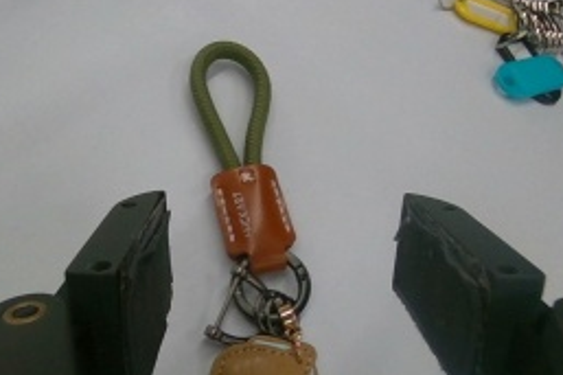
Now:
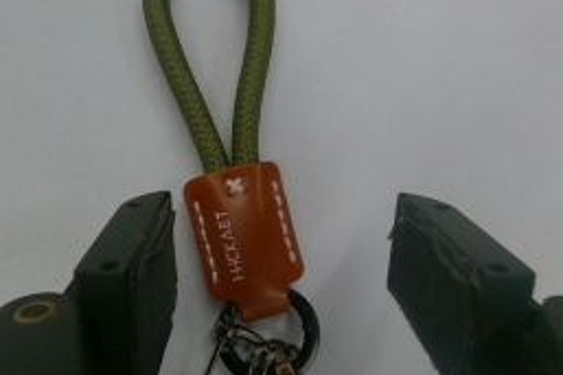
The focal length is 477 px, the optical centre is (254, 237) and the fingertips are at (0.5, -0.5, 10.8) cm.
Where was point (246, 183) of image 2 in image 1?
[254, 176]
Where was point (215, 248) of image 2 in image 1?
[232, 217]
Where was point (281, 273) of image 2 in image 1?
[280, 238]
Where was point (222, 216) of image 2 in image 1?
[237, 195]
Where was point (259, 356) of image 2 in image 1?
[264, 300]
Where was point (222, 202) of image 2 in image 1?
[238, 186]
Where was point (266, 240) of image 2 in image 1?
[269, 212]
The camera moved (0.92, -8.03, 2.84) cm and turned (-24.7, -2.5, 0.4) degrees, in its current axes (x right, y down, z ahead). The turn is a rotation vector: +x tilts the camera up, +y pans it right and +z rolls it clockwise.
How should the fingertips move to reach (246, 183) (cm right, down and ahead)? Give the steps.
Match in image 1: (254, 176)
Lens distortion: small
Corrected for the turn = (254, 176) rotated by (24.7, 2.5, -0.4) degrees = (276, -61)
Disparity in y = -61 - 183 = -244 px
Pixels from centre = -61 - 237 = -298 px
Depth = (focal length × move down - pixels from centre × move ahead) / disparity = (477 × (-8.03) - (-298) × 2.84) / (-244) = (-3830.31 - (-846.32)) / (-244) = -2983.99 / (-244) = 12.2 cm
Right of the camera = (x - centre x) × depth / focal length = (246 - 254) × 12.2 / 477 = -0.2 cm
Down from the camera = (y - centre y) × depth / focal length = (183 - 237) × 12.2 / 477 = -1.4 cm
Offset = (right, down, depth) - fingertips = (-0.2, -1.4, 12.2) - (0.5, -0.5, 10.8) = (-0.7, -0.9, 1.4) cm
Between the fingers? no
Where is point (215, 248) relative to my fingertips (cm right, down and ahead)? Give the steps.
Match in image 1: (232, 217)
Lens distortion: small
Corrected for the turn = (232, 217) rotated by (24.7, 2.5, -0.4) degrees = (251, -7)
Disparity in y = -7 - 248 = -255 px
Pixels from centre = -7 - 237 = -244 px
Depth = (focal length × move down - pixels from centre × move ahead) / disparity = (477 × (-8.03) - (-244) × 2.84) / (-255) = (-3830.31 - (-692.96)) / (-255) = -3137.35 / (-255) = 12.3 cm
Right of the camera = (x - centre x) × depth / focal length = (215 - 254) × 12.3 / 477 = -1.0 cm
Down from the camera = (y - centre y) × depth / focal length = (248 - 237) × 12.3 / 477 = 0.3 cm
Offset = (right, down, depth) - fingertips = (-1.0, 0.3, 12.3) - (0.5, -0.5, 10.8) = (-1.5, 0.8, 1.5) cm
Between the fingers? maybe
